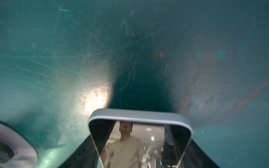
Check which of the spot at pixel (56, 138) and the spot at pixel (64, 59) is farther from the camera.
the spot at pixel (56, 138)
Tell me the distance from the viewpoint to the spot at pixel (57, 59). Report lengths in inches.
approximately 3.1 in
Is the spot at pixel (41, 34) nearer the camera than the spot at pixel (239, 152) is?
yep
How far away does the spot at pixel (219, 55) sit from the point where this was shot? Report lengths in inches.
approximately 2.8 in
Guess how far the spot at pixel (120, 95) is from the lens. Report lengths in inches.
approximately 3.4 in
